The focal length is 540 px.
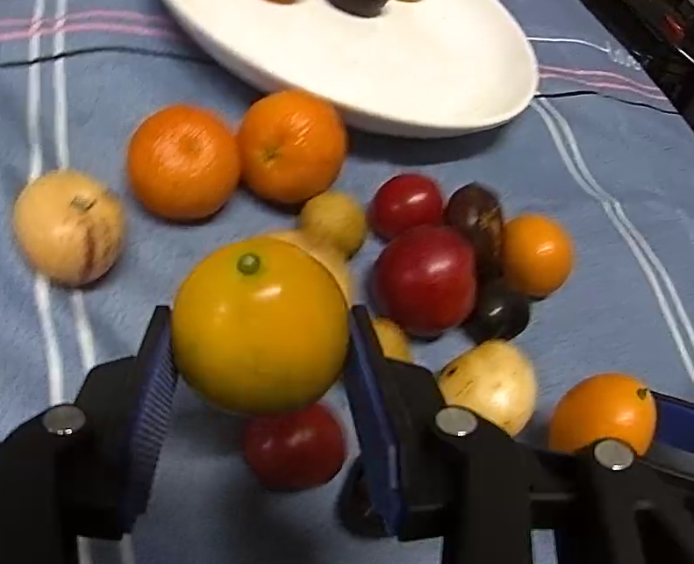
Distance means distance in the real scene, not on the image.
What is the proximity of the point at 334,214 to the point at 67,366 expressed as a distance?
0.115 m

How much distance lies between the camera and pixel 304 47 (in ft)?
0.939

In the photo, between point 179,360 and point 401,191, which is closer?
point 179,360

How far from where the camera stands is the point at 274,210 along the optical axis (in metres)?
0.225

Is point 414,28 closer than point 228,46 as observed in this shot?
No

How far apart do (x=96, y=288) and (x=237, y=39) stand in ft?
0.551

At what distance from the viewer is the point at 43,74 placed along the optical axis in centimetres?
21.3

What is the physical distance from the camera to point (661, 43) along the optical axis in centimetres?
89.4

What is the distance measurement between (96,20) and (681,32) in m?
1.130

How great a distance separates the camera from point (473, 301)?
0.207 m

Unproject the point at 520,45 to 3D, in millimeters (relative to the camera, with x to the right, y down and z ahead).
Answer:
(126, -156, 333)

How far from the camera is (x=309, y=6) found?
0.313 metres

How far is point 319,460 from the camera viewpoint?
0.515 feet

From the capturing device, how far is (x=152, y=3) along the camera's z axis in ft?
0.860

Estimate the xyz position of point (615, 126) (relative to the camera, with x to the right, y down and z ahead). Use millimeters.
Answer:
(212, -108, 368)

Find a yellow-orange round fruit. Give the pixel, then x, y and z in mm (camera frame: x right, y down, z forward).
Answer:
(258, 324), at (-16, 8, 98)

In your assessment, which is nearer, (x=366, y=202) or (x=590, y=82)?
(x=366, y=202)
